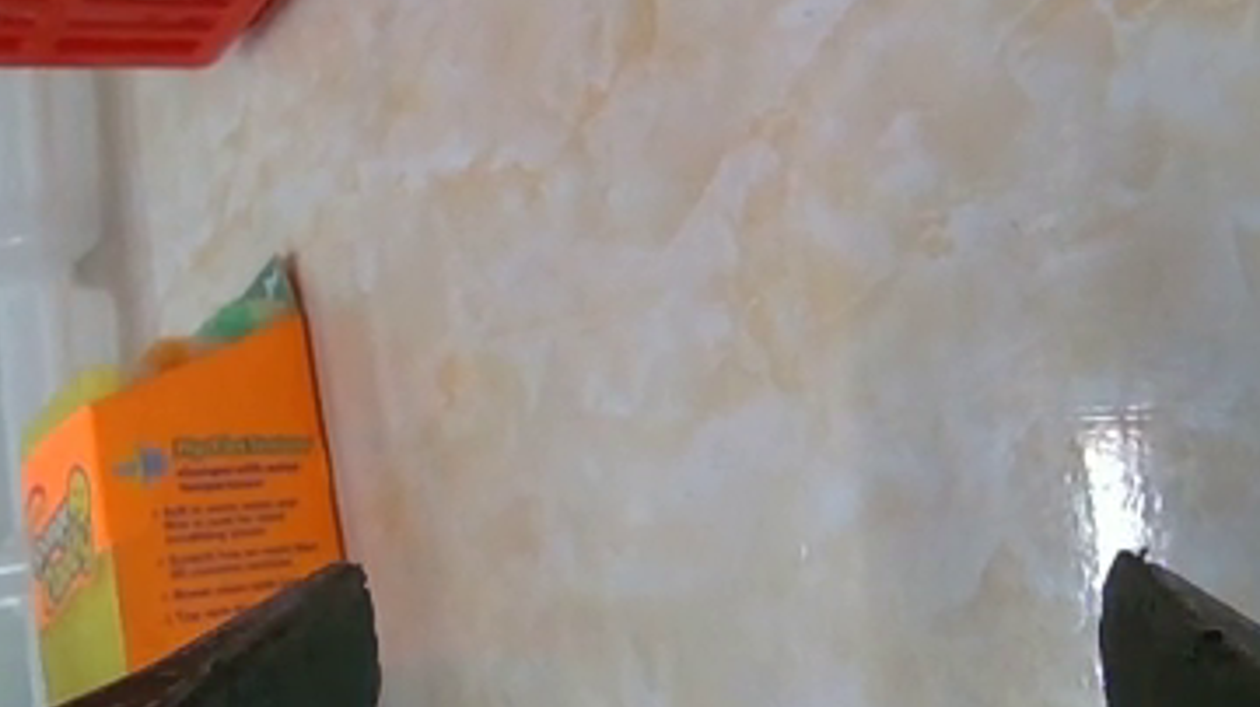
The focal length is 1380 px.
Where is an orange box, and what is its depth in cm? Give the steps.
Position in the image: (183, 495)
Edges: (32, 572), (322, 442)
Apparent span = √((322 − 32)² + (572 − 442)²) = 318 px
Physical span ≈ 9.1 cm
Depth = focal length × physical span ÷ apparent span = 1380 × 9.1 ÷ 318 = 39.5 cm
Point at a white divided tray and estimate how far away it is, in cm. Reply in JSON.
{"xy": [1, 166], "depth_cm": 51.2}
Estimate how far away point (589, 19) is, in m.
0.31
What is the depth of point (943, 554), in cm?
24.1
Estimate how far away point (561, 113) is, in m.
0.32
